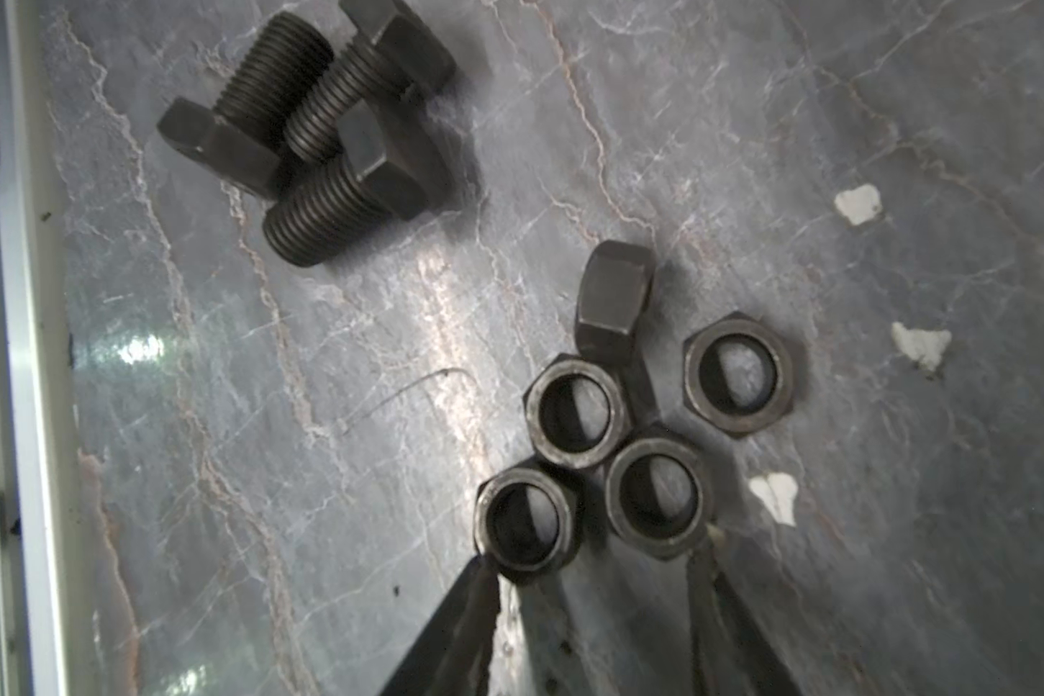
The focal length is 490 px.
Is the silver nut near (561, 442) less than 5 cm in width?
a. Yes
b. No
a.
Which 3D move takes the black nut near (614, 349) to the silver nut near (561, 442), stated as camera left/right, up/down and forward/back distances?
Left: 1.0 cm; down: 1.9 cm; forward: 0.8 cm
